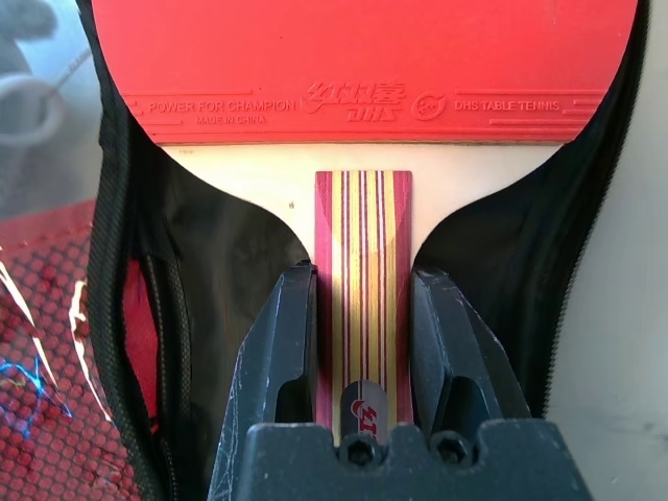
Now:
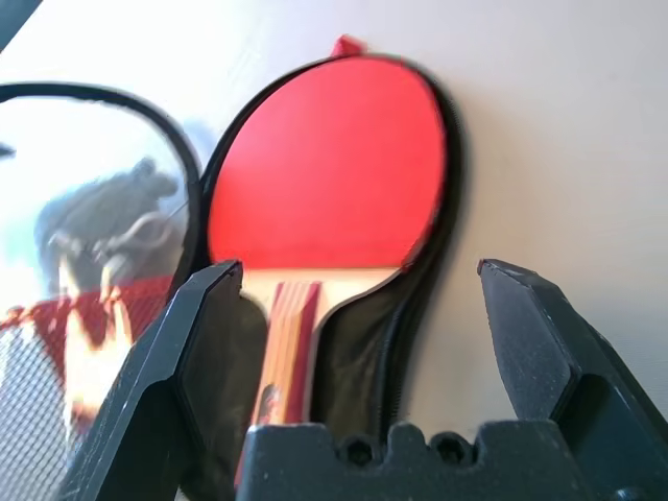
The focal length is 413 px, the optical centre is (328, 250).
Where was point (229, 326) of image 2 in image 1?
on the gripper
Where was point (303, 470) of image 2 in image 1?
on the gripper
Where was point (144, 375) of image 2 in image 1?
on the gripper
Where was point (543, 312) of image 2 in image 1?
on the gripper
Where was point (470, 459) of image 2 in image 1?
on the gripper
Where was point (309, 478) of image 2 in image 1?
on the gripper
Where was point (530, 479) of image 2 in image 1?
on the gripper
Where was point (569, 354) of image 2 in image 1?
on the gripper
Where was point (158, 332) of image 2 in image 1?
on the gripper
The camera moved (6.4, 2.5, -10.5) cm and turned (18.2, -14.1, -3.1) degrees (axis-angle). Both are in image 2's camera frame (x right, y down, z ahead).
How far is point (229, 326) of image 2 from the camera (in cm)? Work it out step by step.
Match in image 1: it moves with the camera, so can't triangulate
Depth by eye ≈ 11.1 cm
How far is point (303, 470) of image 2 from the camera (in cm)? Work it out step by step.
Match in image 1: it moves with the camera, so can't triangulate
Depth by eye ≈ 5.8 cm
